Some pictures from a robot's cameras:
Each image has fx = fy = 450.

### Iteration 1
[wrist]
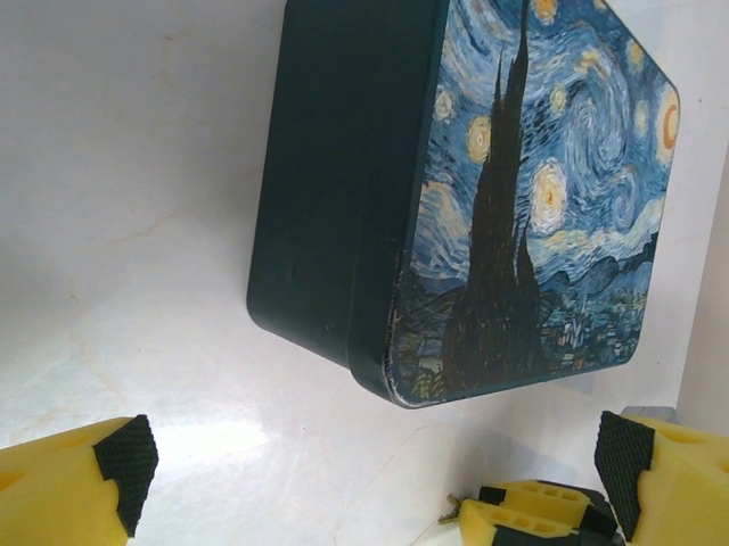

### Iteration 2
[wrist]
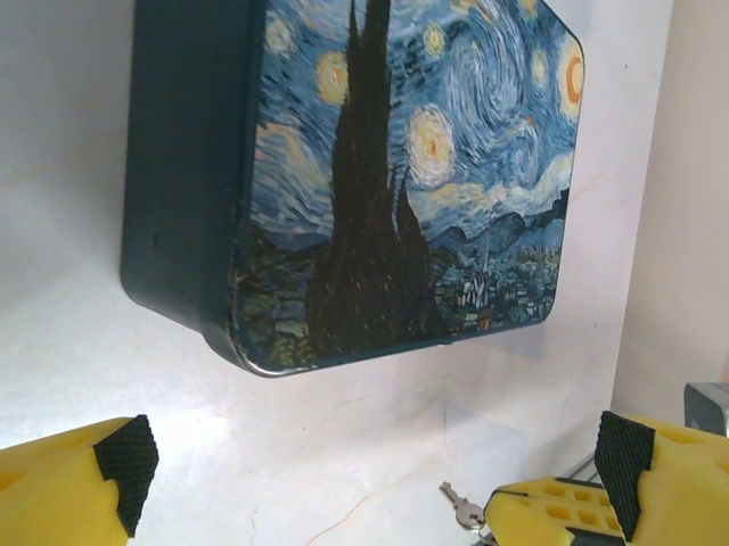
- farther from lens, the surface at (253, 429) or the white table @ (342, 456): The white table @ (342, 456)
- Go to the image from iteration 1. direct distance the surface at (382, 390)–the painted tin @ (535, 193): 7.4 cm
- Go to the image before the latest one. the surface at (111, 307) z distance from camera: 12.9 cm
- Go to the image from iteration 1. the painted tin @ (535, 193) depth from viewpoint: 13.2 cm
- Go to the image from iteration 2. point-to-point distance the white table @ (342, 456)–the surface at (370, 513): 5.1 cm
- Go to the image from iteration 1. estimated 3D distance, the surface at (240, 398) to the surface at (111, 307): 5.6 cm
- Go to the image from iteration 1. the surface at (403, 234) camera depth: 9.9 cm
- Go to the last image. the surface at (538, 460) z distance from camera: 43.8 cm
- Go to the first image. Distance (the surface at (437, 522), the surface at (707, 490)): 22.2 cm
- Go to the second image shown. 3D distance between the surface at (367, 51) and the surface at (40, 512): 10.9 cm
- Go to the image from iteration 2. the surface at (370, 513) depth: 25.4 cm
